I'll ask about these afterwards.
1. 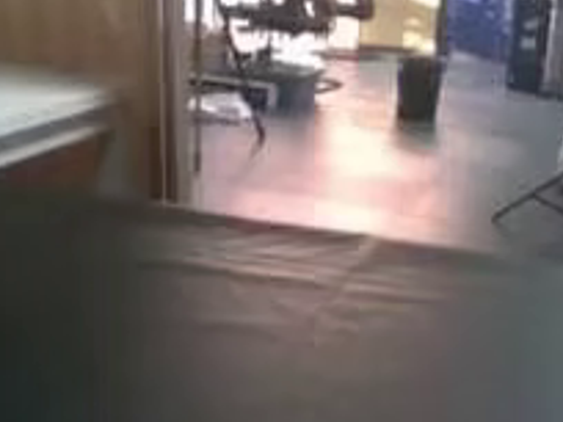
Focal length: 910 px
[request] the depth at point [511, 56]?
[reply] 6.41 m
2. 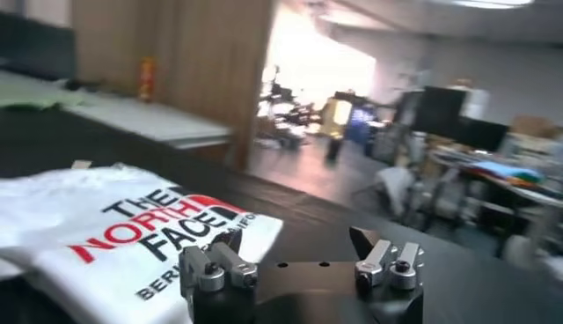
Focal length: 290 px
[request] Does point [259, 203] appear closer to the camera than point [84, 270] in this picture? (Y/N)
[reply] N
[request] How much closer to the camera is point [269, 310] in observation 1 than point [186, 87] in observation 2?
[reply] 1.08 m
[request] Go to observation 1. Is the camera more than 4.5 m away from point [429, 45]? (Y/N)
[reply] Y
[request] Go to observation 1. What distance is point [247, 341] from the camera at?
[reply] 0.50 m
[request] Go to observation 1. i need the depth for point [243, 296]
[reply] 0.56 m
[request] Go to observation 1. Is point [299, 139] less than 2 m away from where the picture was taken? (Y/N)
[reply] N
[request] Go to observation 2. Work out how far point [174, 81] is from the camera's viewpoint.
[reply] 1.64 m
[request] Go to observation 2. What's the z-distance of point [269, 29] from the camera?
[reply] 1.39 m
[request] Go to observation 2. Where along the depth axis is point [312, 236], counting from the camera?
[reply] 0.41 m
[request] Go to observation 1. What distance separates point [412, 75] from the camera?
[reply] 5.48 m
